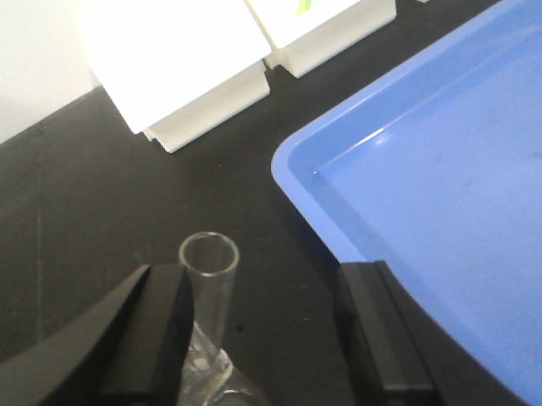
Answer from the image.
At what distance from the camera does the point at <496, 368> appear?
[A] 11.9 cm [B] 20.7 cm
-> [B] 20.7 cm
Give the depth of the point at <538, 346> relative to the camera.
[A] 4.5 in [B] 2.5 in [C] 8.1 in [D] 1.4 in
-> [C] 8.1 in
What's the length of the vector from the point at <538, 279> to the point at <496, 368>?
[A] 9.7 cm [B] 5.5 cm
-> [B] 5.5 cm
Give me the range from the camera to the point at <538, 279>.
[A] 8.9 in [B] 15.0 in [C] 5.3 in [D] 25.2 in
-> [A] 8.9 in
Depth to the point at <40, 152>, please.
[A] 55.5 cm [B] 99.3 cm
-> [A] 55.5 cm
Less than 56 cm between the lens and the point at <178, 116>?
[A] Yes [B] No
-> [A] Yes
